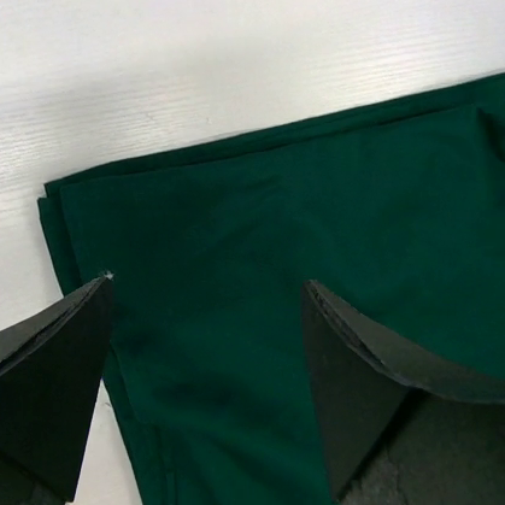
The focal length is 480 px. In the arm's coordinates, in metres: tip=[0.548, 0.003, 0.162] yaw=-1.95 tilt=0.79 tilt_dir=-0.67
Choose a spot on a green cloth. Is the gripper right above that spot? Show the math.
Green cloth: pixel (440, 207)
Going straight down, the gripper lands at: (154, 231)
Error right in the picture ≈ 0.205 m
Error up in the picture ≈ 0.010 m
Picture right, in the arm's axes = (cos(yaw), sin(yaw)) = (cos(-1.95), sin(-1.95)) = (-0.370, -0.929)
Picture up, in the arm's axes = (-sin(yaw), cos(yaw)) = (0.929, -0.370)
Move = error right * picture right + error up * picture up = 0.205 * (-0.370, -0.929) + 0.010 * (0.929, -0.370) = (-0.067, -0.194) m
New position = tip + move = (0.548, 0.003) + (-0.067, -0.194) = (0.481, -0.191) m
Distance to move = sqrt((-0.067)^2 + (-0.194)^2) = 0.205 m
Lined up (within 0.02 m)? 0.205 >= 0.02, so no
